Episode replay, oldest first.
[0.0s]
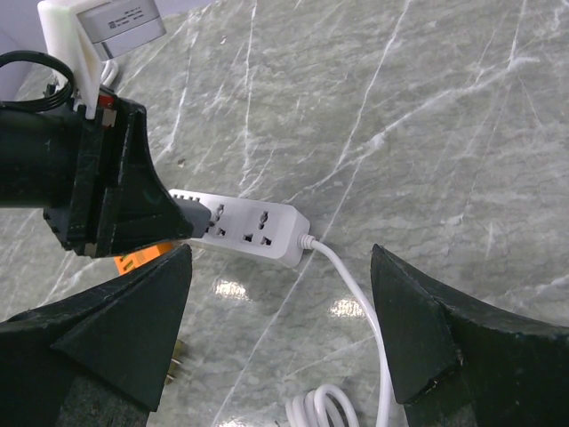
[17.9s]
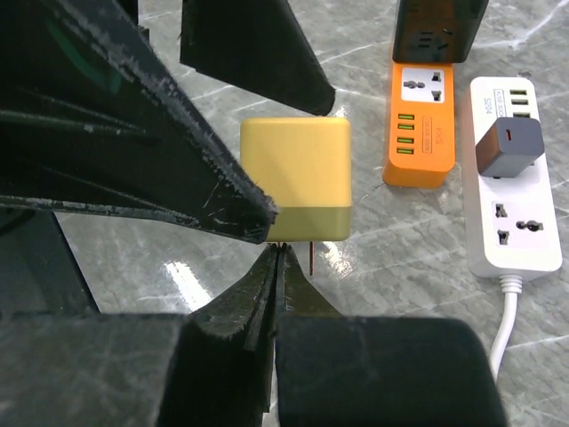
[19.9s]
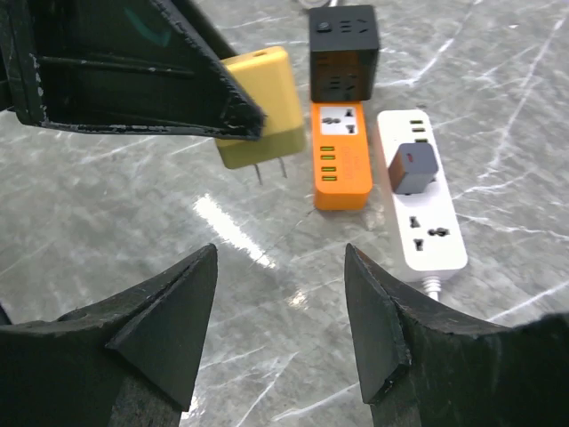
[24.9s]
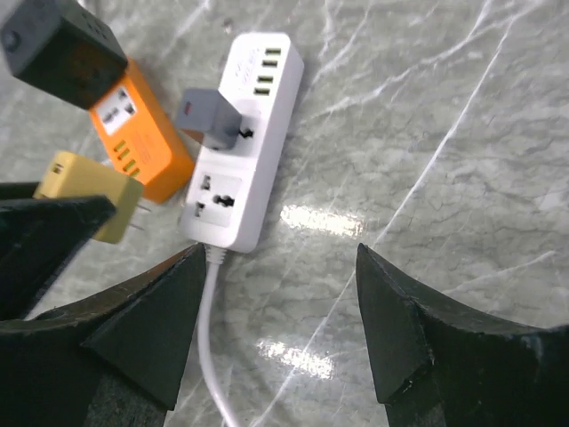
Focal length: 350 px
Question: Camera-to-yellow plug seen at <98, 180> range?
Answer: 7.5 inches

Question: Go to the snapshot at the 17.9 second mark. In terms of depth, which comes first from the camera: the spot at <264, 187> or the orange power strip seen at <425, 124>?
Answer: the spot at <264, 187>

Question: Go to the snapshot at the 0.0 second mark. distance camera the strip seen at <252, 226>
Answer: 12.2 inches

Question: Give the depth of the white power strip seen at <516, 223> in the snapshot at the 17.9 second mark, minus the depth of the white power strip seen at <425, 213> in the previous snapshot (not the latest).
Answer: -1.8 inches

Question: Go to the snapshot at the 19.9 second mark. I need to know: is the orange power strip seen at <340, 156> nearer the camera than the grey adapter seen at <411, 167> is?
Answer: no

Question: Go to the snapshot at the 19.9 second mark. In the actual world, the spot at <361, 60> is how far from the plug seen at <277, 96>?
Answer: 6.9 inches

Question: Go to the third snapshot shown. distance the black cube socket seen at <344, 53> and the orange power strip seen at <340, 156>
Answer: 3.3 inches

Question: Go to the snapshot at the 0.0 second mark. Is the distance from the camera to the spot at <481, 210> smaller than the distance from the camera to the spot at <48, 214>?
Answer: no

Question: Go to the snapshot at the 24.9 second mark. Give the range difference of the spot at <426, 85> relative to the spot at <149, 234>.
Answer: -2.2 inches

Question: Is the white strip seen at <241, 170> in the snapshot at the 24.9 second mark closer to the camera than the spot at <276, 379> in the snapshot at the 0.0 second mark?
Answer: yes

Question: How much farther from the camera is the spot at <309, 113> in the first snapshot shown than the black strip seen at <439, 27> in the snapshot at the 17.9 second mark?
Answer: 4.7 inches

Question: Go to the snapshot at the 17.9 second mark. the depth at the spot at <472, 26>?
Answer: 9.9 inches

